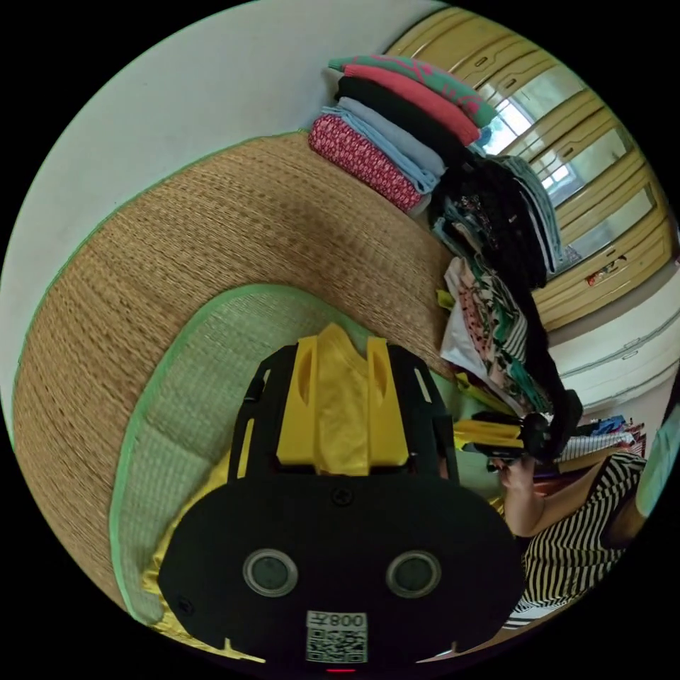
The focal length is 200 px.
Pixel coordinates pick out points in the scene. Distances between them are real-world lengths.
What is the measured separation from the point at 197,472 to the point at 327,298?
0.236 meters

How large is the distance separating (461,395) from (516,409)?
0.714ft

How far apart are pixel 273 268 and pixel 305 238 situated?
7.7cm

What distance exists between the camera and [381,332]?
26.9 cm

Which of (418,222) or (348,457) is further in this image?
(418,222)

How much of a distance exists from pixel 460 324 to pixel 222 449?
15.05 inches

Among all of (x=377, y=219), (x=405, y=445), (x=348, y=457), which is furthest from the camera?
(x=377, y=219)

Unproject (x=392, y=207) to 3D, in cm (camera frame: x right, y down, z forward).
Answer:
(11.8, -33.8, 41.1)

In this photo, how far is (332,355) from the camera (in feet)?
0.732

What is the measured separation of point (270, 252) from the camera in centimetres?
22.8

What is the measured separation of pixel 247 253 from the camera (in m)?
0.213

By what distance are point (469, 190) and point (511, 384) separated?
0.491 metres

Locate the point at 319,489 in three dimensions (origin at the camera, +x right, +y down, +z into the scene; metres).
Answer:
(-0.007, 0.041, 0.048)

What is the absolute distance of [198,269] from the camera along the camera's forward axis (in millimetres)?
179

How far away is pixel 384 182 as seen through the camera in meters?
0.374

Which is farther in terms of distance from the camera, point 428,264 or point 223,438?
point 428,264

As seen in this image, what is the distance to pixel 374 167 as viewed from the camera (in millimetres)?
354

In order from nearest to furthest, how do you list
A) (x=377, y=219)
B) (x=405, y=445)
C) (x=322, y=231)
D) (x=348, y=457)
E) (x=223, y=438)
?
(x=405, y=445)
(x=223, y=438)
(x=348, y=457)
(x=322, y=231)
(x=377, y=219)

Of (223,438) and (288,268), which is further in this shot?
(288,268)

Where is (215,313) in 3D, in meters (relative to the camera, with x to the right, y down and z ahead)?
(-0.131, -0.032, 0.176)

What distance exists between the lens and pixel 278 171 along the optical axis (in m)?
0.285

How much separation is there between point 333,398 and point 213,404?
0.396 feet

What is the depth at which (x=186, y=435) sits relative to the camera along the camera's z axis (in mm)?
131
